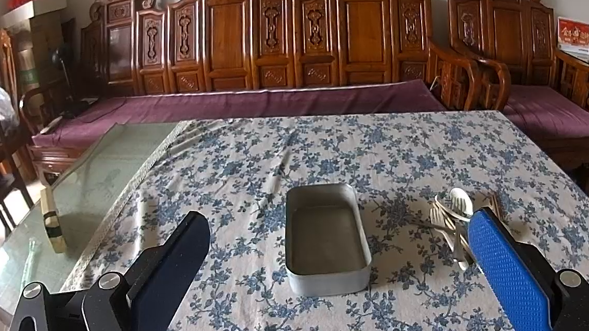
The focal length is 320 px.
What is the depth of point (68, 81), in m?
1.32
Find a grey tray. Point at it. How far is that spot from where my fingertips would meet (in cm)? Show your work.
Where the fingertips would meet: pixel (338, 205), depth ≈ 13.1 cm
Grey tray: pixel (326, 246), depth ≈ 51.1 cm
Ahead = object depth - fingertip depth = 51.1 - 13.1 = 38.0 cm
Right of the fingertips ≈ -2.1 cm
Down from the fingertips ≈ 17.3 cm
Straight-line distance = sqrt(ahead^2 + right^2 + down^2) = sqrt(38.0^2 + (-2.1)^2 + 17.3^2) = 41.8 cm
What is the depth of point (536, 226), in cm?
51.1
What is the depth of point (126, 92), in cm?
158.2
